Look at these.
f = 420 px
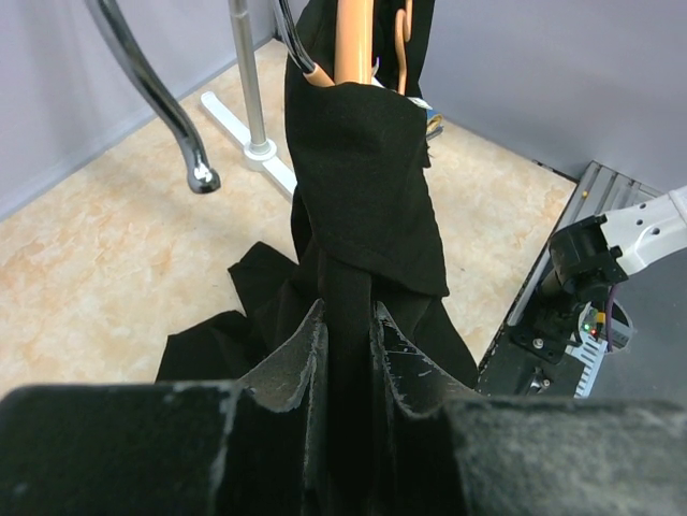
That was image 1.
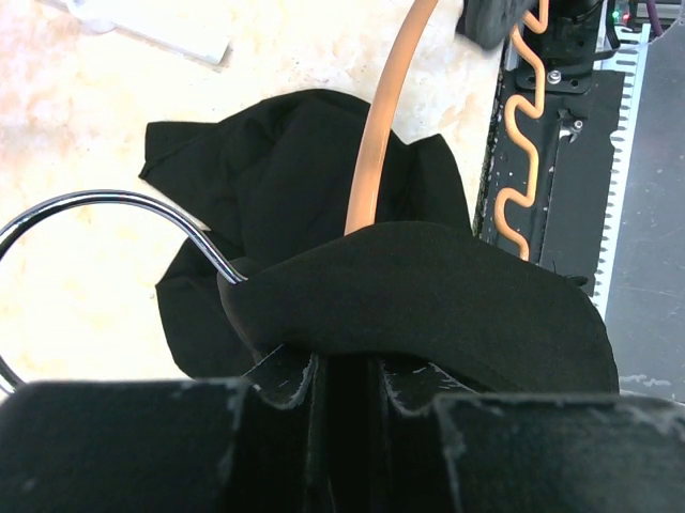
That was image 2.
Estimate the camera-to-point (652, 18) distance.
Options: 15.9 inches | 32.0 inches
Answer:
15.9 inches
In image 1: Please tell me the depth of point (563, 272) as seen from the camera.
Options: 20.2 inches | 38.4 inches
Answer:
20.2 inches
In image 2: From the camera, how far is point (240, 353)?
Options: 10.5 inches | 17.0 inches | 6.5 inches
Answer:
17.0 inches
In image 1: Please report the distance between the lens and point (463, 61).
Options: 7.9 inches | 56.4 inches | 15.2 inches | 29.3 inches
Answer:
29.3 inches
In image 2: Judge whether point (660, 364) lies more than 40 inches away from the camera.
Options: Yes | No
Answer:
No
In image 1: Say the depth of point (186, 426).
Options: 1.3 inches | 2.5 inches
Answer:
1.3 inches
